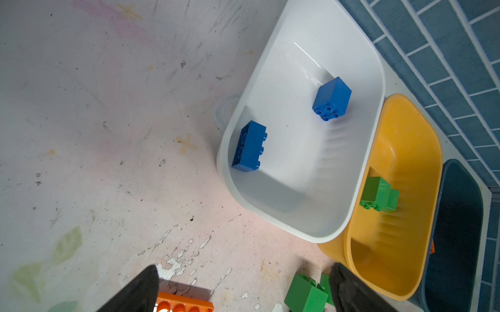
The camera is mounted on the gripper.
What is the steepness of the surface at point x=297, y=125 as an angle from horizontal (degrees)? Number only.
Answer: 2
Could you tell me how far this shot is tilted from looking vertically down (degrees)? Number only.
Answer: 25
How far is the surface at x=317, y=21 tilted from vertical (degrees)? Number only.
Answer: 3
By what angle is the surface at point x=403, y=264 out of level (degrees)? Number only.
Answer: 89
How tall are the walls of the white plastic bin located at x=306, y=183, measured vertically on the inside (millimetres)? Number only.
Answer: 62
